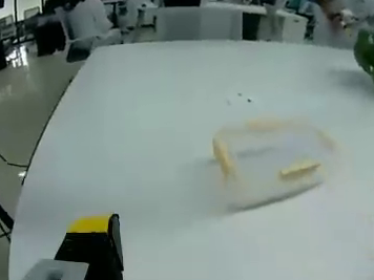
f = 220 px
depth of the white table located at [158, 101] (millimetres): 533
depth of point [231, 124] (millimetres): 455
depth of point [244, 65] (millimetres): 735
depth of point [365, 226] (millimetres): 236
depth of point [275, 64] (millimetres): 757
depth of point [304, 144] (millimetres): 396
